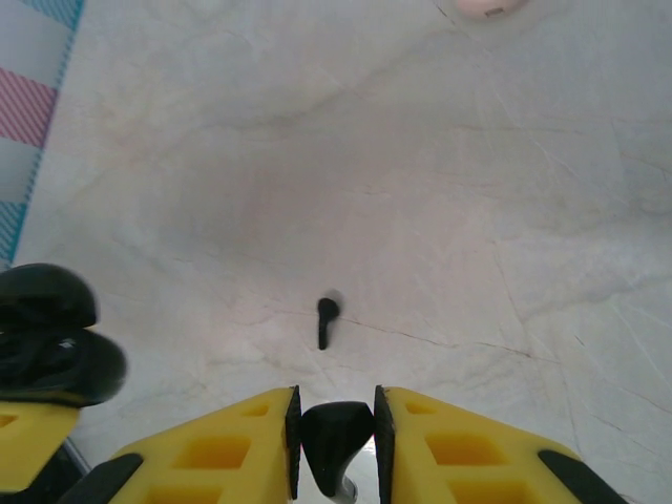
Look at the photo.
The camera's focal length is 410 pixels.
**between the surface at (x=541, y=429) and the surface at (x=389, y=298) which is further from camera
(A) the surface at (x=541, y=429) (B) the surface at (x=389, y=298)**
(B)

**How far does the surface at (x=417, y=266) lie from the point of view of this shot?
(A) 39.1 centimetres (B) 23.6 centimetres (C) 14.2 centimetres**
(B)

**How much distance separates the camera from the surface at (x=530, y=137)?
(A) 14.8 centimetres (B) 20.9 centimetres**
(B)

